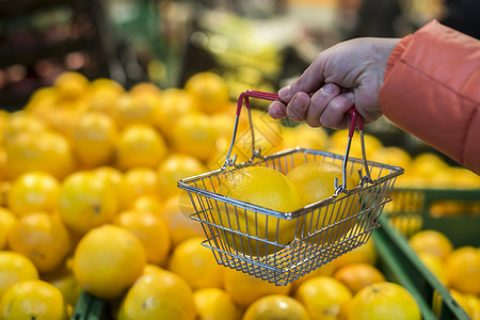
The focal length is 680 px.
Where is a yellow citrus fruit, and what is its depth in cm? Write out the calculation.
Location: (254, 222)
Edges: (255, 255), (259, 166)
Apparent size = √((259 - 255)² + (255 - 166)²) = 89 px
True size ≈ 6.1 cm
Depth = focal length · true size / apparent size = 680 · 6.1 / 89 = 46.6 cm
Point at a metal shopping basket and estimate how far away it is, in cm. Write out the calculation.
Location: (306, 225)
Edges: (202, 225), (389, 193)
Apparent size = √((389 - 202)² + (225 - 193)²) = 190 px
True size ≈ 13.2 cm
Depth = focal length · true size / apparent size = 680 · 13.2 / 190 = 47.2 cm
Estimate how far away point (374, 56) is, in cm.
48.5
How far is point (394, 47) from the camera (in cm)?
47.5
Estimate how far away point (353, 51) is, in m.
0.492
